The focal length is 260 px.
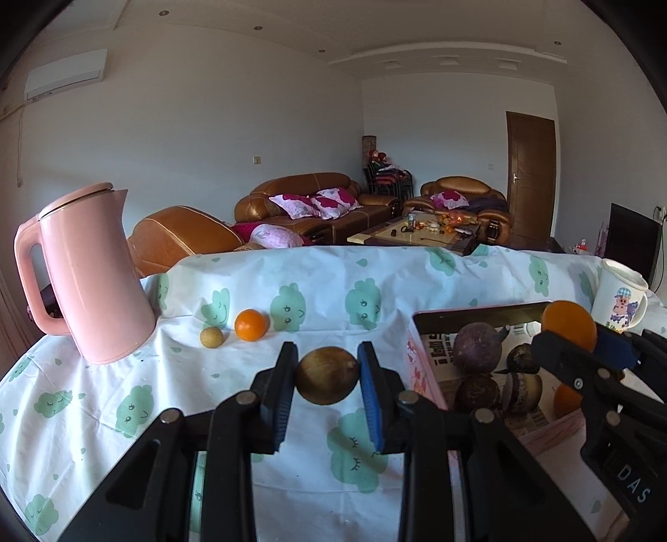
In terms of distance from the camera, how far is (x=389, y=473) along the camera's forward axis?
0.434 ft

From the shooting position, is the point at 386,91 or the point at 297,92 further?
the point at 386,91

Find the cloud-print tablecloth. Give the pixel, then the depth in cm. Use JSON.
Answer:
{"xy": [125, 400], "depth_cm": 17.4}

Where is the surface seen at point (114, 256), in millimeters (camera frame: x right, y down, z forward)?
(-262, -36, 232)

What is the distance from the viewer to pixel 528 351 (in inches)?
7.13

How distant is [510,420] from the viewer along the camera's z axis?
0.479ft

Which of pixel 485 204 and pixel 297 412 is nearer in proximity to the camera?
pixel 297 412

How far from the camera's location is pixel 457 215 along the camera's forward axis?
78.19 inches

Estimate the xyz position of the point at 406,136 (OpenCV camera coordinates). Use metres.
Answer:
(1.419, -2.624, 3.784)

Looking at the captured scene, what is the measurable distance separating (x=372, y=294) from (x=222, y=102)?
9.272 feet

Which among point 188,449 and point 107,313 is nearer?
point 188,449

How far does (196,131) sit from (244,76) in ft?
3.119

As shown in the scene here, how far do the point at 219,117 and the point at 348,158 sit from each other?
2.422 m

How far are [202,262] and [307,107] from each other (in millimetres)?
3621

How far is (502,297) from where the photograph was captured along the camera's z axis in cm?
28.7

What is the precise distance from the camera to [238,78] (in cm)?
202.6

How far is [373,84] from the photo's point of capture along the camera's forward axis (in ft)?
11.907

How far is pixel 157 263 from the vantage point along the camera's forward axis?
3.951 feet
